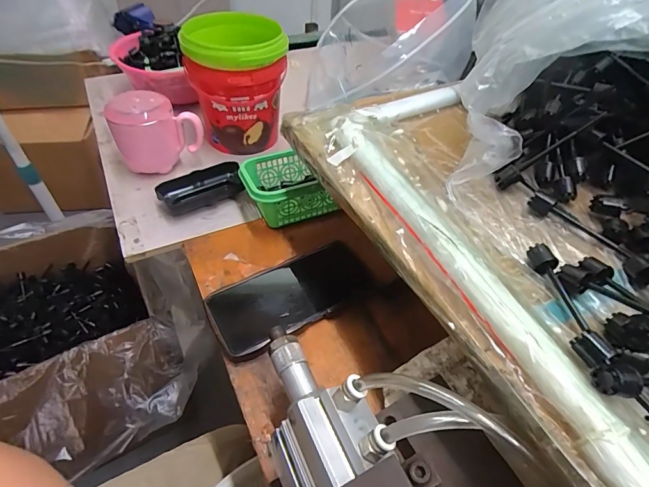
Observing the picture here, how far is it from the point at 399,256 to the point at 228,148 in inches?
15.44

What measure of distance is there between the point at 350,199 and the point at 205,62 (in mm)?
304

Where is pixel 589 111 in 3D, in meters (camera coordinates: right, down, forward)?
(0.206, -0.103, 0.300)

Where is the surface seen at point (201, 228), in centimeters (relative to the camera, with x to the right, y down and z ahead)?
(-15.0, -1.8, 46.8)

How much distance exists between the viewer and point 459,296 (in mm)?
231

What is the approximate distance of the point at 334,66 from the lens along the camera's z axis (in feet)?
1.875

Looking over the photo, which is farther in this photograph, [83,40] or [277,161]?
[83,40]

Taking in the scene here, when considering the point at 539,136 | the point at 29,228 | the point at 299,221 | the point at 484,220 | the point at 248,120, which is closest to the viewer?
the point at 484,220

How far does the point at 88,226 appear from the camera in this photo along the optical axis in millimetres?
822

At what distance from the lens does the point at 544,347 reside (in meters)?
0.195

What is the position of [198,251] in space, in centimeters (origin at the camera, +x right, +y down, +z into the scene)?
(-14.3, 0.9, 43.5)

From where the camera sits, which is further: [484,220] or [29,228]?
[29,228]

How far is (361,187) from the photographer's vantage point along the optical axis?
12.22 inches

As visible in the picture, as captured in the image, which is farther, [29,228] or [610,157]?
[29,228]

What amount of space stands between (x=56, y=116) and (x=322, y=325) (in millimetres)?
1462

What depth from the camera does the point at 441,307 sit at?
236 millimetres

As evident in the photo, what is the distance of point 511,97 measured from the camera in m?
0.320

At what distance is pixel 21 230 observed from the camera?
2.718 ft

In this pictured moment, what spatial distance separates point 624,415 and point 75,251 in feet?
3.157

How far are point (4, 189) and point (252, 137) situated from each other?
144.4 centimetres

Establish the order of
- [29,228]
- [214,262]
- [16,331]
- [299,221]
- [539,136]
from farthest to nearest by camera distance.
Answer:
[29,228] > [16,331] > [299,221] > [214,262] > [539,136]

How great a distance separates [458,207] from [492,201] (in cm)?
2.9

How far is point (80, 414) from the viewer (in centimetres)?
59.6
